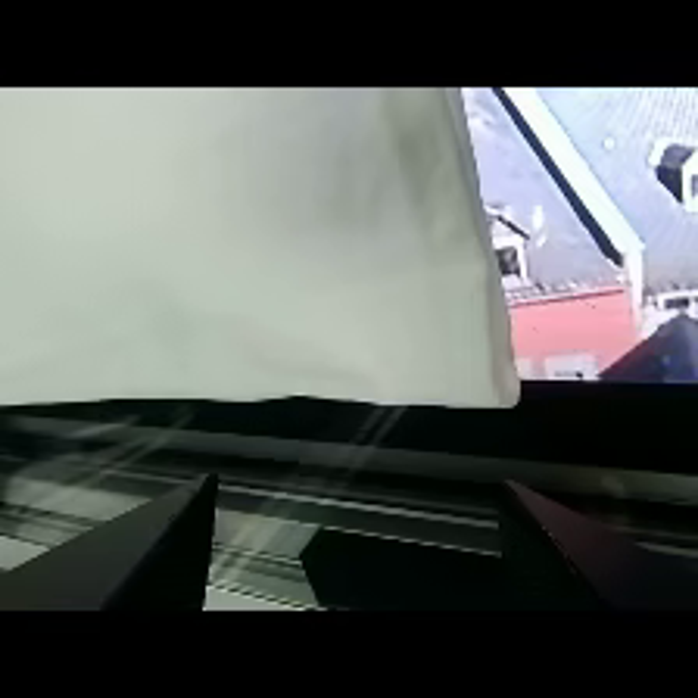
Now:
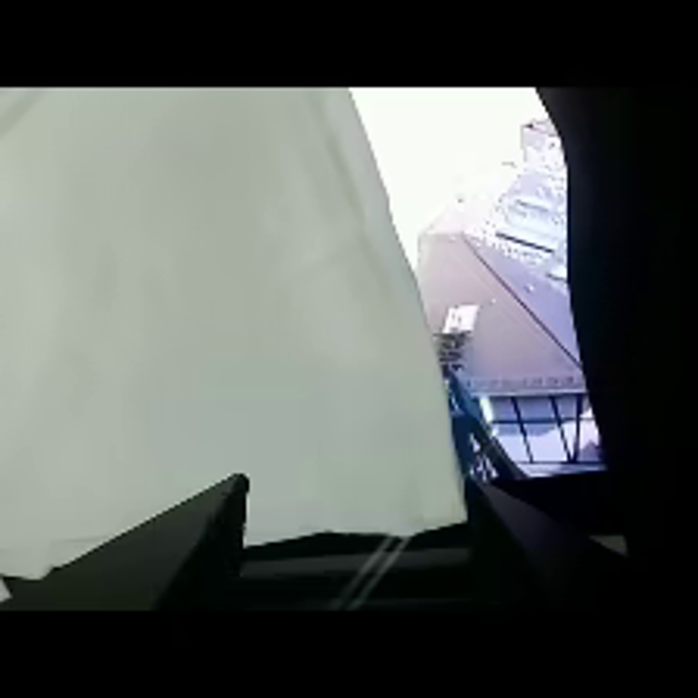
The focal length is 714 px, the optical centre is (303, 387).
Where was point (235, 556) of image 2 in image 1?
on the gripper
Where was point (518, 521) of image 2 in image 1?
on the gripper
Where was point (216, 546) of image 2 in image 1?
on the gripper
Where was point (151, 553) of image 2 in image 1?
on the gripper
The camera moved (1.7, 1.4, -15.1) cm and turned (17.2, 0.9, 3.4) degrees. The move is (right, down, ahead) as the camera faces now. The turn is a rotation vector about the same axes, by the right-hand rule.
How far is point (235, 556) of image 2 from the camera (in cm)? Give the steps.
In image 1: it moves with the camera, so can't triangulate
Depth ≈ 15.9 cm
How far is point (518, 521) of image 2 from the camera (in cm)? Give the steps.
In image 1: it moves with the camera, so can't triangulate
Depth ≈ 13.5 cm
